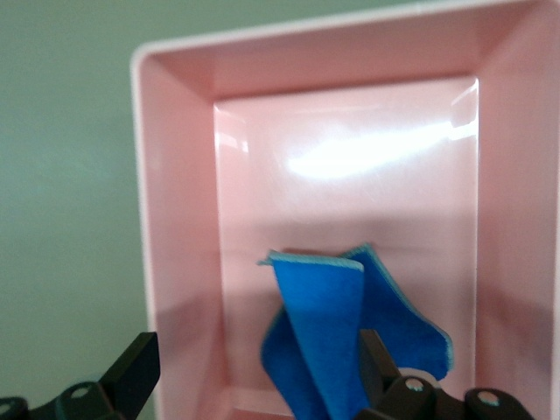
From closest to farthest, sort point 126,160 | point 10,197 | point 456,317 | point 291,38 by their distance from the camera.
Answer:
point 291,38 → point 456,317 → point 126,160 → point 10,197

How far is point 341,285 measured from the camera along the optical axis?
0.742 feet

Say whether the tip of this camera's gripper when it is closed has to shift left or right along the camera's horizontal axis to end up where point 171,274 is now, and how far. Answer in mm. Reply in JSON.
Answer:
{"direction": "left", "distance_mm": 71}

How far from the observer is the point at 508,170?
22.0 centimetres

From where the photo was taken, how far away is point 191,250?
0.893 feet

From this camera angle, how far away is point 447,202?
27.0 cm

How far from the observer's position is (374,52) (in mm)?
226

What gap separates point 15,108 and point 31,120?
0.03 meters

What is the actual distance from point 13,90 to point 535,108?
0.47 meters

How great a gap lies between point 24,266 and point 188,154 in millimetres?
272

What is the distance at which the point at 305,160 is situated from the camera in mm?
293

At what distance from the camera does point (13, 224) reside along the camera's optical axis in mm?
382

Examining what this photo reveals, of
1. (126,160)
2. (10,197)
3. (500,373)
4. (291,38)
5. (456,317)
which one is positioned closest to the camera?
(291,38)

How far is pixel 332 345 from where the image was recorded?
0.23 meters

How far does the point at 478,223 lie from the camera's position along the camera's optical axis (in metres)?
0.27

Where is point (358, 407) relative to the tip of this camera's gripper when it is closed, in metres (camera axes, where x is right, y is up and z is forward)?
(0.061, -0.070, 0.058)

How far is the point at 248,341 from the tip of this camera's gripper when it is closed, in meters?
0.17

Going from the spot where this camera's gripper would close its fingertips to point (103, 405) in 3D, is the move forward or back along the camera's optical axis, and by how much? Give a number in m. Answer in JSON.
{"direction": "back", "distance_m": 0.068}

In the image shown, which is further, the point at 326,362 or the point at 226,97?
the point at 226,97

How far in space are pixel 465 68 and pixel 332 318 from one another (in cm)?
20.8

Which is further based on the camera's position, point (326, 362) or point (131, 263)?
point (131, 263)

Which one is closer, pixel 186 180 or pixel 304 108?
pixel 186 180

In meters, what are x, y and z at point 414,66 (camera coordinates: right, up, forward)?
(0.097, 0.106, 0.247)

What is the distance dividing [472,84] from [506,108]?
49mm

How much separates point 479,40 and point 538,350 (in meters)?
0.19

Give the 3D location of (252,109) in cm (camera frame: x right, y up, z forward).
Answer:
(-2.6, 9.0, 29.9)

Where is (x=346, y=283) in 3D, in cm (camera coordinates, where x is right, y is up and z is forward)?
(4.3, -4.8, 22.6)
